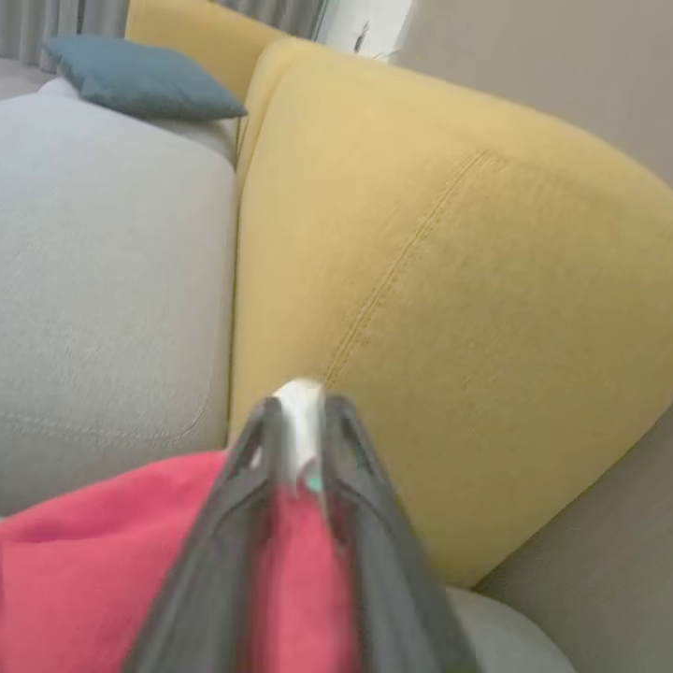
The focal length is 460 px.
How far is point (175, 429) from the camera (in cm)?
44.6
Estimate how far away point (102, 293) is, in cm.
52.1
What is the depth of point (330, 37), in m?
2.306
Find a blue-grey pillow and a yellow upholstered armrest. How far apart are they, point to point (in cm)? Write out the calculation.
Blue-grey pillow: at (140, 80), depth ≈ 122.8 cm
Yellow upholstered armrest: at (190, 26), depth ≈ 208.2 cm
Difference across the image ≈ 81.0 cm
Depth difference = 208.2 - 122.8 = 85.4 cm
Distance = sqrt(difference across the image^2 + depth difference^2) = sqrt(81.0^2 + 85.4^2) = 117.7 cm
